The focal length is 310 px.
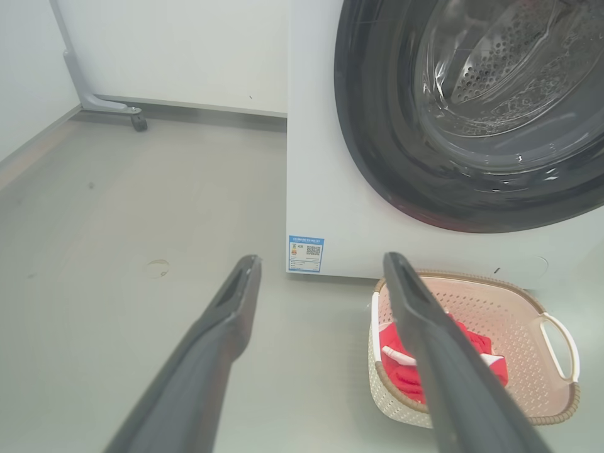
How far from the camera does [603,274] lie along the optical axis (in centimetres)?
75.9

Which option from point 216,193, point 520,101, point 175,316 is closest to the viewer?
point 520,101

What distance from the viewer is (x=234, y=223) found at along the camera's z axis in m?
0.86

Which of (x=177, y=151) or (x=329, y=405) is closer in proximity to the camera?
(x=329, y=405)

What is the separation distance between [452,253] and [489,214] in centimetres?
15.5

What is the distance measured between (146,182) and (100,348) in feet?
1.75

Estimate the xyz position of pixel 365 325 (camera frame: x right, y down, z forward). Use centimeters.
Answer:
(13.5, 21.0, 63.6)

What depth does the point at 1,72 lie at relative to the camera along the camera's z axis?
2.860 ft

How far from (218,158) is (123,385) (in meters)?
0.75

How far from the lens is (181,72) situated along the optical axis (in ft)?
3.71

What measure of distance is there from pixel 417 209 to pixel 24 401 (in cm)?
72.2

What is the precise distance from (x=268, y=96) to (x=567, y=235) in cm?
100.2

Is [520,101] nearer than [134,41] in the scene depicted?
Yes

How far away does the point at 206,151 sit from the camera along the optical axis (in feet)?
3.69

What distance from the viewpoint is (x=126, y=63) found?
112.8cm

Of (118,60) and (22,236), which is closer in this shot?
(22,236)

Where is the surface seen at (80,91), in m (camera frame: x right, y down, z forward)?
(-0.810, -0.494, 1.192)

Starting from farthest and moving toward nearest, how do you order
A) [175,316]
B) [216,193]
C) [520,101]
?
1. [216,193]
2. [175,316]
3. [520,101]

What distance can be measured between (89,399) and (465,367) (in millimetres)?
661

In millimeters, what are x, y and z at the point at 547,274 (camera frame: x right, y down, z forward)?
(545, 105, 633)

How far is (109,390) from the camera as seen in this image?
1.752 ft

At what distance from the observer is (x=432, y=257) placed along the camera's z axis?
24.35 inches

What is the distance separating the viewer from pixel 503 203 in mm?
455
